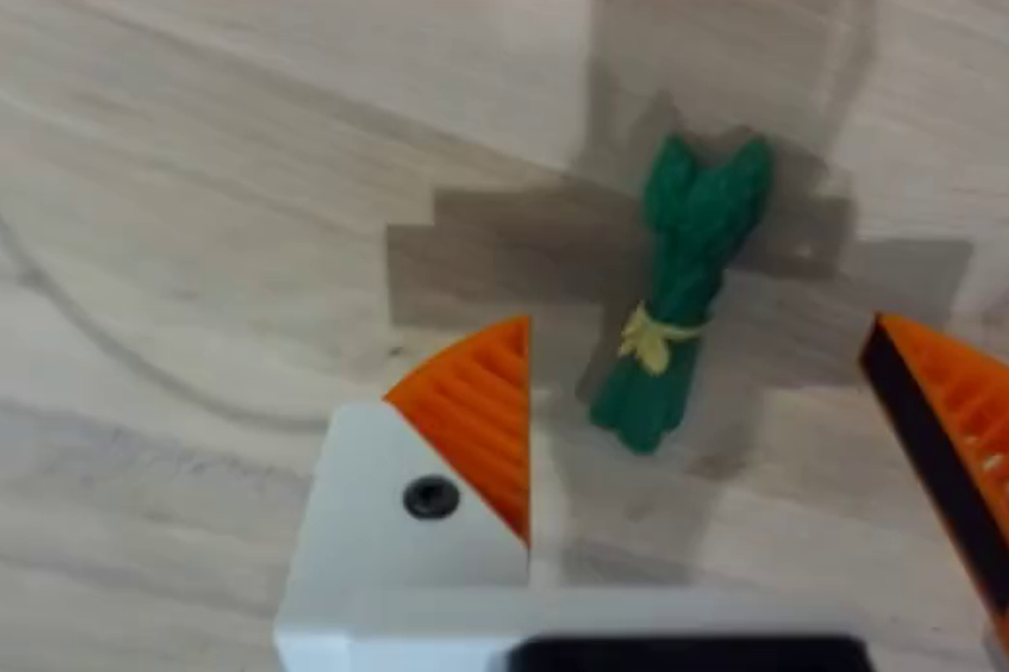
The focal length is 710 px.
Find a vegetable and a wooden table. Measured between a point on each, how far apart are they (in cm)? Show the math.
Vegetable: pixel (680, 291), depth ~ 21.1 cm
Wooden table: pixel (158, 221), depth ~ 21.7 cm
Offset in the image plane ~ 16.0 cm
Depth offset = 21.7 - 21.1 = 0.6 cm
Distance = sqrt(offset in the image plane**2 + depth offset**2) = sqrt(16.0**2 + 0.6**2) = 16.0 cm
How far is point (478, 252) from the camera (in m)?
0.22
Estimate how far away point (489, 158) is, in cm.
21.0
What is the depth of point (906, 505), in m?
0.26
